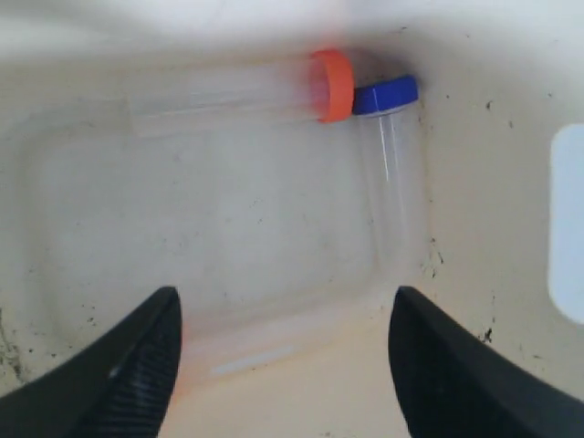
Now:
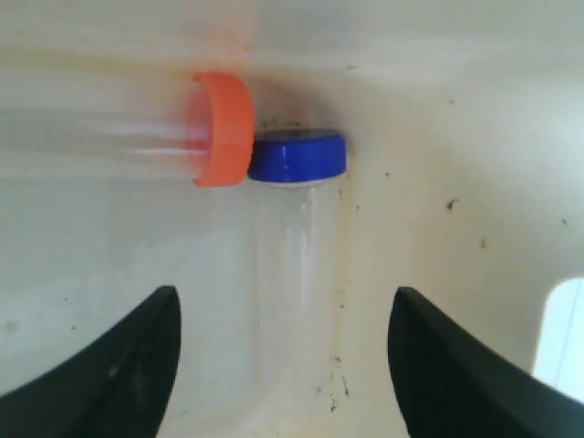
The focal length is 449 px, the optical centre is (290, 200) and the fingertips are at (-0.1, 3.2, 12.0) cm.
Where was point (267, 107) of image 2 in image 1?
[362, 68]
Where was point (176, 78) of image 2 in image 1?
[301, 59]
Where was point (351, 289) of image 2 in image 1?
[436, 188]
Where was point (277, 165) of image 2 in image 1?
[371, 102]
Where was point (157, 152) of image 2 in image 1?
[294, 105]
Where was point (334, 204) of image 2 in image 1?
[415, 128]
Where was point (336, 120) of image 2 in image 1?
[408, 68]
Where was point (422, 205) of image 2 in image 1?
[474, 112]
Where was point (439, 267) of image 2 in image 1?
[490, 151]
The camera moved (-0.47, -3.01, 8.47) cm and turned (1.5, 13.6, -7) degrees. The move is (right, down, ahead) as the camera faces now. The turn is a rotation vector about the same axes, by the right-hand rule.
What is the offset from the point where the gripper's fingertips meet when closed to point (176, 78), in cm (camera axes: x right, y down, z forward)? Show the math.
In image 1: (301, 59)
Lens distortion: small
With the camera's turn undone = (301, 59) rotated by (-1.5, -13.6, 7) degrees = (210, 65)
Shift in x = 210 - 176 = 34 px
Pixels from centre = 210 - 290 = -80 px
Depth = (focal length * move right - pixels from centre * move ahead) / shift = (449 * (-0.47) - (-80) * 8.47) / 34 = (-211.03 - (-677.6)) / 34 = 466.57 / 34 = 13.7 cm
Right of the camera = (x - centre x) * depth / focal length = (176 - 290) * 13.7 / 449 = -3.5 cm
Down from the camera = (y - centre y) * depth / focal length = (78 - 200) * 13.7 / 449 = -3.7 cm
Offset = (right, down, depth) - fingertips = (-3.5, -3.7, 13.7) - (-0.1, 3.2, 12.0) = (-3.4, -6.9, 1.7) cm
If I closed now, would that point be between the fingertips? no
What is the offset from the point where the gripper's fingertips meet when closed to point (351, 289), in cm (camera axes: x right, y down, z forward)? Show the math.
In image 1: (436, 188)
Lens distortion: small
With the camera's turn undone = (436, 188) rotated by (-1.5, -13.6, 7) degrees = (325, 211)
Shift in y = 211 - 289 = -78 px
Pixels from centre = 211 - 200 = 11 px
Depth = (focal length * move down - pixels from centre * move ahead) / shift = (449 * (-3.01) - 11 * 8.47) / (-78) = (-1351.49 - 93.17) / (-78) = -1444.66 / (-78) = 18.5 cm
Right of the camera = (x - centre x) * depth / focal length = (351 - 290) * 18.5 / 449 = 2.5 cm
Down from the camera = (y - centre y) * depth / focal length = (289 - 200) * 18.5 / 449 = 3.7 cm
Offset = (right, down, depth) - fingertips = (2.5, 3.7, 18.5) - (-0.1, 3.2, 12.0) = (2.6, 0.5, 6.5) cm
If I closed now, would that point be between the fingertips? no
